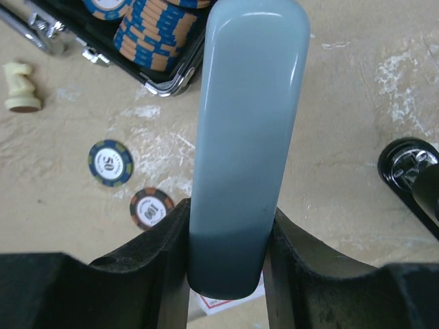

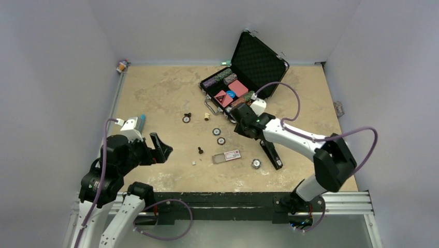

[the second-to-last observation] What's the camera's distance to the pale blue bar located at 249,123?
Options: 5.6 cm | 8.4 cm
8.4 cm
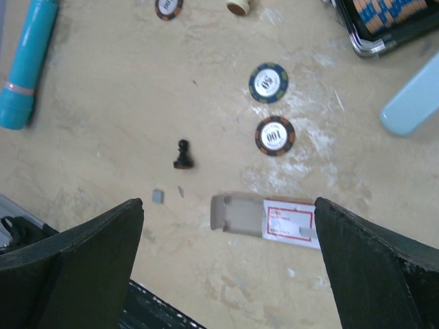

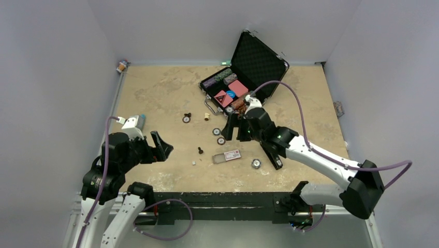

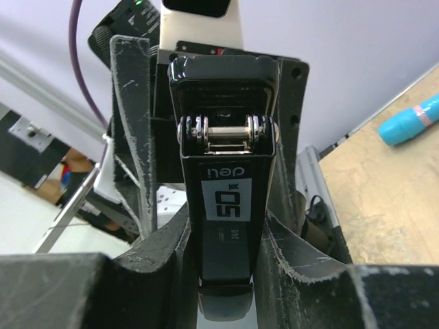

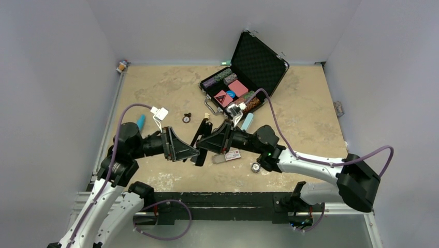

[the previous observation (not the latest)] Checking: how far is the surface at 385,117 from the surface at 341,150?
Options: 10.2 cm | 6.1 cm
10.2 cm
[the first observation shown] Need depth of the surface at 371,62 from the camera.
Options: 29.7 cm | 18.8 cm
18.8 cm
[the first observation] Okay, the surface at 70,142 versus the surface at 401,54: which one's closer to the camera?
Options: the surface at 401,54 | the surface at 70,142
the surface at 401,54
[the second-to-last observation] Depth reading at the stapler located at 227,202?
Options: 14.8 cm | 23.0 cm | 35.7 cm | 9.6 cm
9.6 cm
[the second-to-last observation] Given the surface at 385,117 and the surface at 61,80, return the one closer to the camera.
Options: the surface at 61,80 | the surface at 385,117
the surface at 385,117
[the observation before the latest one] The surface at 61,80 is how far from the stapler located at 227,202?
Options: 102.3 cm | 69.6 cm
69.6 cm
